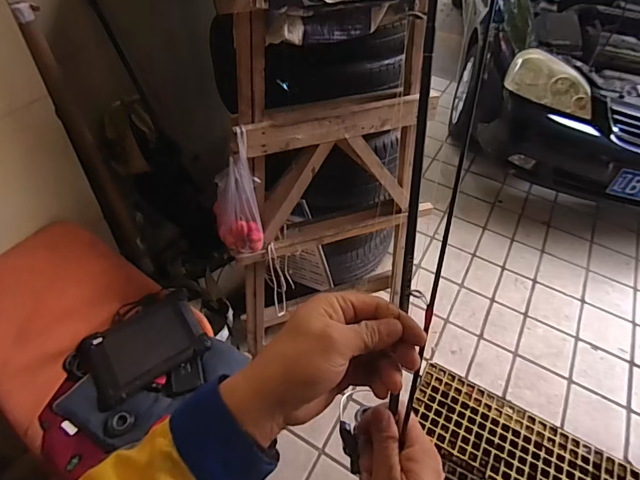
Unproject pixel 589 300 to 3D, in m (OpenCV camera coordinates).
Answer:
(1.216, 0.265, 1.964)

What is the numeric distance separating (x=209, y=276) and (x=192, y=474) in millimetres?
1303

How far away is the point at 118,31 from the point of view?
1201mm

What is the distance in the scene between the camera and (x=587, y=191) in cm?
201.7

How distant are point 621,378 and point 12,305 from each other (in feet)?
6.876

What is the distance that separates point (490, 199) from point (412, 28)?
1.566m

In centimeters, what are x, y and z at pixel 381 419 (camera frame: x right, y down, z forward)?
(5.7, 16.7, 41.6)

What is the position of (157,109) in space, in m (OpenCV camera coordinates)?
(-0.547, -0.444, 1.414)

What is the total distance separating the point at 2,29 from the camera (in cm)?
86.5

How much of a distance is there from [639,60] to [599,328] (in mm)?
1336

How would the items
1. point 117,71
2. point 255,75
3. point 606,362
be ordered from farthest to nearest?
1. point 606,362
2. point 117,71
3. point 255,75

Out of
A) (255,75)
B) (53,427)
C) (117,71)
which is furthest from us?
(117,71)

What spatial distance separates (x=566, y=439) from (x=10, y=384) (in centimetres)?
174.6

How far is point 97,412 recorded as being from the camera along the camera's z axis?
114.4 centimetres

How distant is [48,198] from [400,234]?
1.095 meters

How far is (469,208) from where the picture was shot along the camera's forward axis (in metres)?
2.367

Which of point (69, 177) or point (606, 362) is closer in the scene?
point (69, 177)

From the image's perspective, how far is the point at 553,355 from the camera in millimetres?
1775

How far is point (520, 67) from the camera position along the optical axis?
2.014 metres

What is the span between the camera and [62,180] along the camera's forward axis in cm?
114.0

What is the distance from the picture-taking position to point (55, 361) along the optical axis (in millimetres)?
1162

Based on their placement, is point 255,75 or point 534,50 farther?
point 534,50
